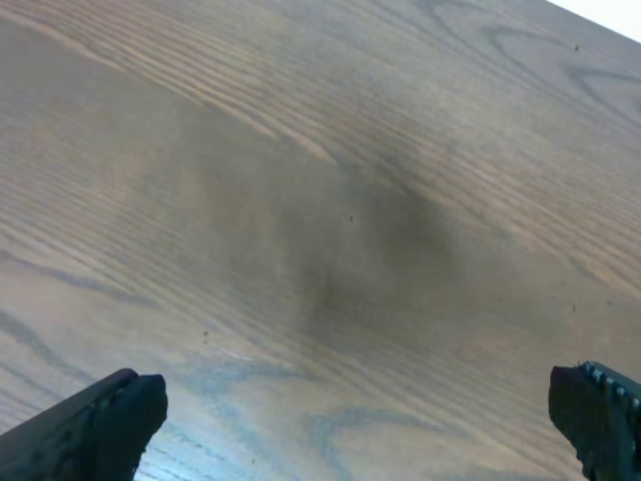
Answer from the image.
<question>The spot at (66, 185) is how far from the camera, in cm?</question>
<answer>37.9 cm</answer>
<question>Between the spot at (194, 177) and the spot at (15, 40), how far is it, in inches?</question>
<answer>8.6 in</answer>
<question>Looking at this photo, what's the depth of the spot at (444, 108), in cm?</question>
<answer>44.6 cm</answer>
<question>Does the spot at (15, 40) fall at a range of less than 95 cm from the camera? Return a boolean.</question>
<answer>true</answer>
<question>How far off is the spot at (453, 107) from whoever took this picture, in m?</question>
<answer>0.448 m</answer>
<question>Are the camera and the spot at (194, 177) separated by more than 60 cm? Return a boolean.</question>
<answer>false</answer>
